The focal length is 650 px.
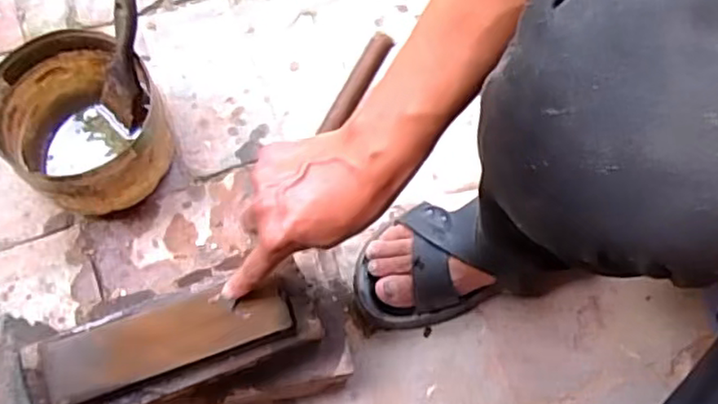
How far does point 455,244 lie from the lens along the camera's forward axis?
0.641 m

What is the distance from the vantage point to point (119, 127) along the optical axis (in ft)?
2.180

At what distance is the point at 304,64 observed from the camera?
76.4 centimetres

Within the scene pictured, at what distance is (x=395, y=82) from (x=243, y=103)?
0.347m

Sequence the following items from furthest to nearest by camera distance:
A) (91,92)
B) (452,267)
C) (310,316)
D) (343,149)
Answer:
(91,92) > (452,267) > (310,316) > (343,149)

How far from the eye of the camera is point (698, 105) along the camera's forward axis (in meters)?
0.199

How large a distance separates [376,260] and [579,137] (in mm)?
448

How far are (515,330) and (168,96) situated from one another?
0.458 meters

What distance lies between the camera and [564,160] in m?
0.219

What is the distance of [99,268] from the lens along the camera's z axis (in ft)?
2.197

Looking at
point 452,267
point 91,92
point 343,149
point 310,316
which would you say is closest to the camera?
point 343,149

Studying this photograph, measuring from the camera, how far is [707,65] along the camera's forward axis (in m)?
0.200

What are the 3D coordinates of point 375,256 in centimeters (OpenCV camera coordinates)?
(1.6, 5.5, 65.2)

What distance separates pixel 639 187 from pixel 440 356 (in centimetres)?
48.7

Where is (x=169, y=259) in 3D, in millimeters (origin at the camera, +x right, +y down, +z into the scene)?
(-196, 60, 672)

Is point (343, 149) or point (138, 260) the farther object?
point (138, 260)

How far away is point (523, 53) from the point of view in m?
0.242

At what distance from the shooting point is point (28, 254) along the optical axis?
66.9 centimetres

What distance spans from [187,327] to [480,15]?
1.099 feet

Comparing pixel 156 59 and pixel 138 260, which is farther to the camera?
pixel 156 59

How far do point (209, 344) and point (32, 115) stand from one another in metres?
0.341

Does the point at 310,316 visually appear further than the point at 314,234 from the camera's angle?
Yes

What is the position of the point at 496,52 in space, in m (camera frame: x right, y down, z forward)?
(0.084, -0.091, 0.402)
